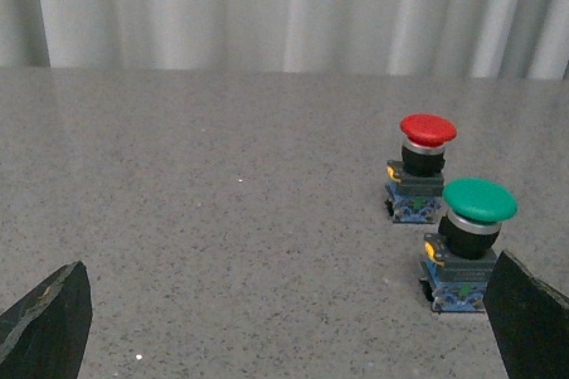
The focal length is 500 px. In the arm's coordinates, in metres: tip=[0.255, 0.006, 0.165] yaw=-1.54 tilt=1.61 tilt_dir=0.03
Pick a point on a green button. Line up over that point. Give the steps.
Green button: pixel (480, 199)
Where the gripper would land: below the picture
Error right in the picture ≈ 0.123 m
Error up in the picture ≈ 0.144 m
Picture right, in the arm's axes = (cos(yaw), sin(yaw)) = (cos(-1.54), sin(-1.54)) = (0.031, -1.000)
Picture up, in the arm's axes = (-sin(yaw), cos(yaw)) = (1.000, 0.031)
Move = error right × picture right + error up × picture up = 0.123 × (0.031, -1.000) + 0.144 × (1.000, 0.031) = (0.148, -0.119) m
Target = tip + move = (0.255, 0.006) + (0.148, -0.119) = (0.403, -0.113) m
Distance to move = √(0.148² + (-0.119)²) = 0.190 m
Already lined up (within 0.02 m)? 0.190 ≥ 0.02, so no
